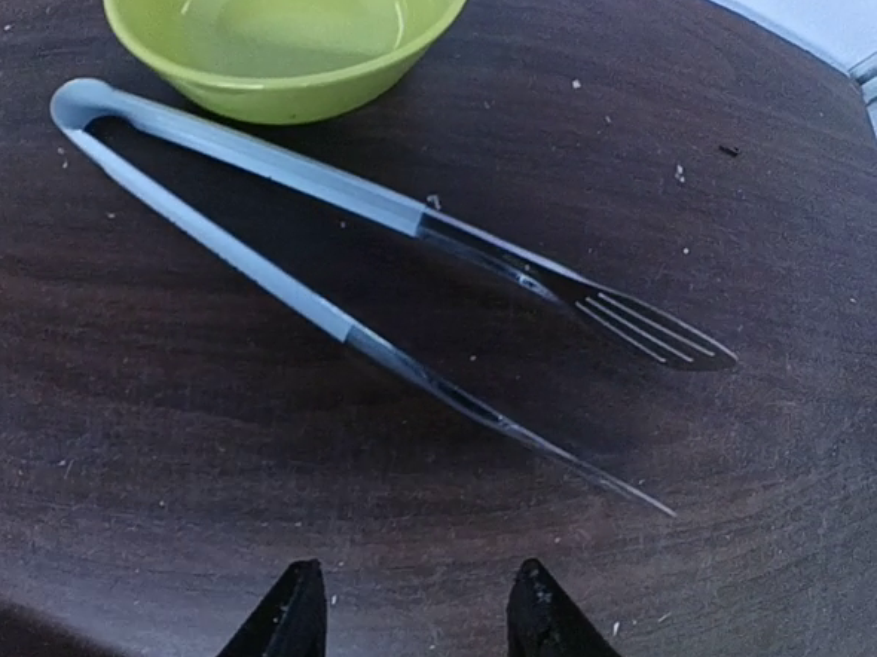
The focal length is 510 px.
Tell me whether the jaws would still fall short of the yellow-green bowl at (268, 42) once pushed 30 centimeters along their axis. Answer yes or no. No.
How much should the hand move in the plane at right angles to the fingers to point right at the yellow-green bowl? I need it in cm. 5.4 centimeters left and 11.3 centimeters up.
